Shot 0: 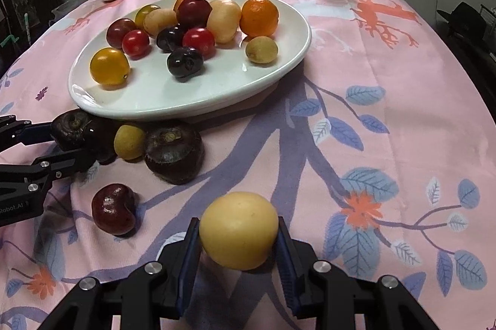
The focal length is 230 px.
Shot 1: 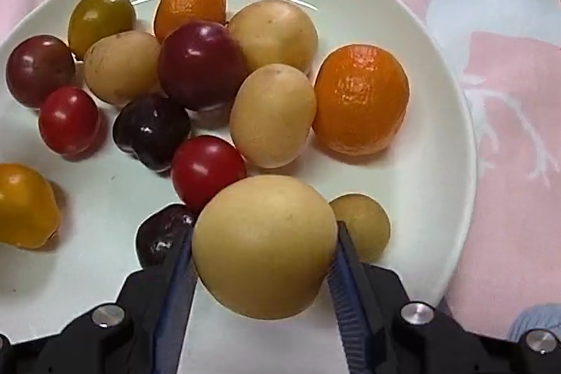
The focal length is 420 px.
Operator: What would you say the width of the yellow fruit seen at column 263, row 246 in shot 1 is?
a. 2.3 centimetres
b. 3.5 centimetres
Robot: b. 3.5 centimetres
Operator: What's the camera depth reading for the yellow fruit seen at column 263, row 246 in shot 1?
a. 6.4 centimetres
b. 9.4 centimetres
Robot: b. 9.4 centimetres
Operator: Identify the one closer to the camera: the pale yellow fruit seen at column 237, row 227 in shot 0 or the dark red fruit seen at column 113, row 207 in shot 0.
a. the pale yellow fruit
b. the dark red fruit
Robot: a. the pale yellow fruit
